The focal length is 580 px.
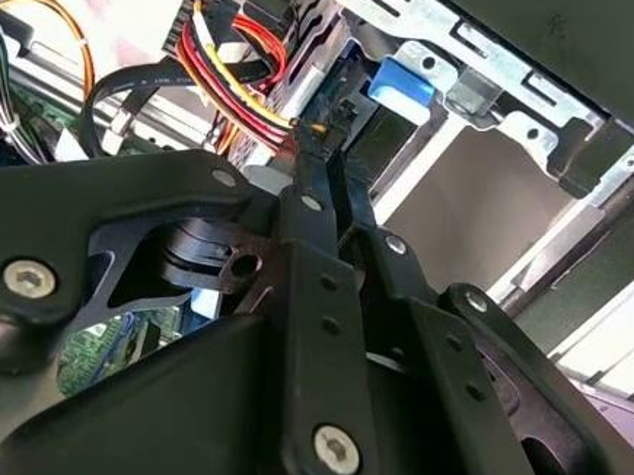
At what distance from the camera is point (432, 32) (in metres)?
0.133

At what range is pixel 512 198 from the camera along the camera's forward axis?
219 mm

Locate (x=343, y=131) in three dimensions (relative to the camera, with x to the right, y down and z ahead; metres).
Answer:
(0.007, -0.029, 0.158)

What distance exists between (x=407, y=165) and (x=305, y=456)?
0.384 feet

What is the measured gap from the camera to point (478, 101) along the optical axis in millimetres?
161

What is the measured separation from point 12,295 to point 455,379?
2.41 inches

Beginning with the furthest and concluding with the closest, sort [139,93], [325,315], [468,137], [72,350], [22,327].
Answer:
[72,350] → [468,137] → [139,93] → [325,315] → [22,327]

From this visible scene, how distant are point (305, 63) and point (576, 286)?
102mm

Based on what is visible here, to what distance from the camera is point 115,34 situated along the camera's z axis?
11.33 inches

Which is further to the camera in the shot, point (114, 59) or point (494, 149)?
point (114, 59)

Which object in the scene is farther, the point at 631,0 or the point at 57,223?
the point at 631,0

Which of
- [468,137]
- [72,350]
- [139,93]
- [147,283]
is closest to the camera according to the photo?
[147,283]

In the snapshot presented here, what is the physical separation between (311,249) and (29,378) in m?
0.048

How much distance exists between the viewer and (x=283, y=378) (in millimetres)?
73

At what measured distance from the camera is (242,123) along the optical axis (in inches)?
6.07

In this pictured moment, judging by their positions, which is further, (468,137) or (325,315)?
(468,137)

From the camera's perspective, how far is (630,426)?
0.458m

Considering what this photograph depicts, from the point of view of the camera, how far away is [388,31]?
133 mm

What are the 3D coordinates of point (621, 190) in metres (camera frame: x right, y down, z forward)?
(0.080, -0.013, 0.157)

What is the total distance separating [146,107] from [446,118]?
19.9cm

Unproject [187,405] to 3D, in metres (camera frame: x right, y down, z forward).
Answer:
(-0.016, 0.020, 0.070)

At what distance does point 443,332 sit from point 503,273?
0.085 m

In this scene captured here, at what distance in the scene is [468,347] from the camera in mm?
96
